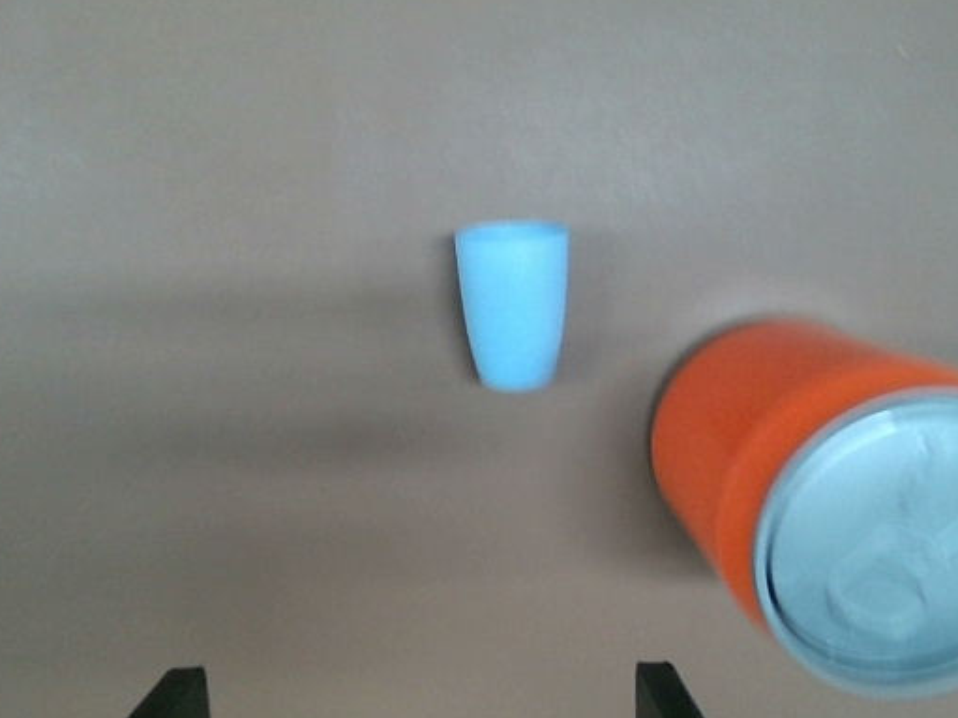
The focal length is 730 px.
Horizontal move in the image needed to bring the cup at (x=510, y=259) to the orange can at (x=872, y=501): right.
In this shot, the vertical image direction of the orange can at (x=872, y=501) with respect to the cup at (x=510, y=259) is down.
